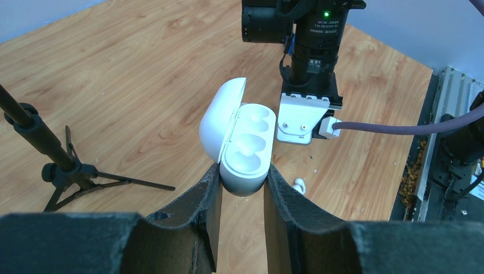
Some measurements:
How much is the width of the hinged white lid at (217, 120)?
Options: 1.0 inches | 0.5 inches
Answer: 0.5 inches
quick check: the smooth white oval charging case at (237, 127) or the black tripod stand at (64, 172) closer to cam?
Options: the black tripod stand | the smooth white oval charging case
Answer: the smooth white oval charging case
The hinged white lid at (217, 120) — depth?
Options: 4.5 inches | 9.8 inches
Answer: 4.5 inches
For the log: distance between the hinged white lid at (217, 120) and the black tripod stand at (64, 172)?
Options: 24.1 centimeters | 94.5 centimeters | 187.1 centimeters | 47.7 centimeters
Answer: 24.1 centimeters
